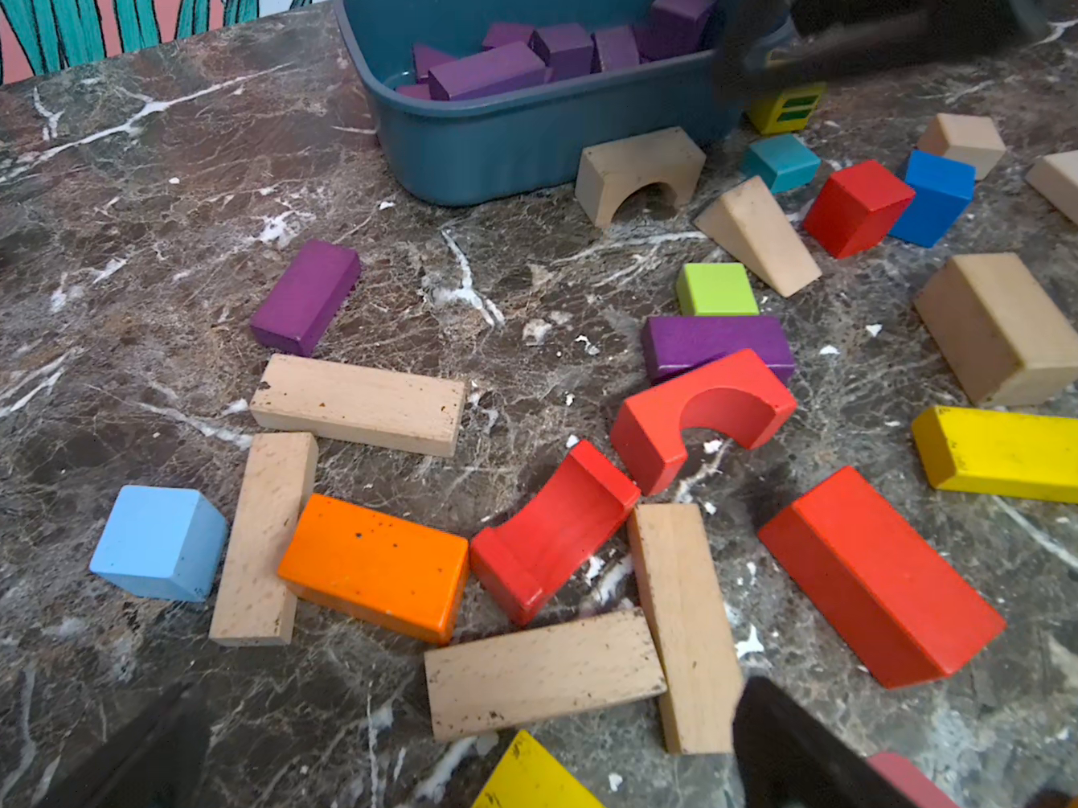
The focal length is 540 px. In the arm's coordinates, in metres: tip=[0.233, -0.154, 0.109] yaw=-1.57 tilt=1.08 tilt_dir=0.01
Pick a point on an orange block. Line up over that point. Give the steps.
Orange block: at (387, 570)
Spot straight below the gripper: (471, 752)
Error right in the picture ≈ -0.028 m
Error up in the picture ≈ 0.046 m
Picture right, in the arm's axes = (cos(yaw), sin(yaw)) = (cos(-1.57), sin(-1.57)) = (0.001, -1.000)
Picture up, in the arm's axes = (-sin(yaw), cos(yaw)) = (1.000, 0.001)
Move = error right × picture right + error up × picture up = -0.028 × (0.001, -1.000) + 0.046 × (1.000, 0.001) = (0.046, 0.028) m
New position = tip + move = (0.233, -0.154) + (0.046, 0.028) = (0.279, -0.126) m
Length of the move = √(0.046² + 0.028²) = 0.054 m
Already lined up (within 0.02 m)? 0.054 ≥ 0.02, so no
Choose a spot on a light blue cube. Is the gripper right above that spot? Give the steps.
Light blue cube: at (167, 530)
Spot straight below the gripper: (471, 752)
Error right in the picture ≈ -0.104 m
Error up in the picture ≈ 0.060 m
Picture right, in the arm's axes = (cos(yaw), sin(yaw)) = (cos(-1.57), sin(-1.57)) = (0.001, -1.000)
Picture up, in the arm's axes = (-sin(yaw), cos(yaw)) = (1.000, 0.001)
Move = error right × picture right + error up × picture up = -0.104 × (0.001, -1.000) + 0.060 × (1.000, 0.001) = (0.060, 0.104) m
New position = tip + move = (0.233, -0.154) + (0.060, 0.104) = (0.293, -0.050) m
Length of the move = √(0.060² + 0.104²) = 0.120 m
Lined up (within 0.02 m)? 0.120 ≥ 0.02, so no
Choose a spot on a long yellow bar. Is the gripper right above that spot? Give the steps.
Long yellow bar: at (998, 453)
Spot straight below the gripper: (471, 752)
Error right in the picture ≈ 0.205 m
Error up in the picture ≈ 0.092 m
Picture right, in the arm's axes = (cos(yaw), sin(yaw)) = (cos(-1.57), sin(-1.57)) = (0.001, -1.000)
Picture up, in the arm's axes = (-sin(yaw), cos(yaw)) = (1.000, 0.001)
Move = error right × picture right + error up × picture up = 0.205 × (0.001, -1.000) + 0.092 × (1.000, 0.001) = (0.092, -0.205) m
New position = tip + move = (0.233, -0.154) + (0.092, -0.205) = (0.325, -0.359) m
Length of the move = √(0.092² + (-0.205)²) = 0.225 m
Lined up (within 0.02 m)? 0.225 ≥ 0.02, so no
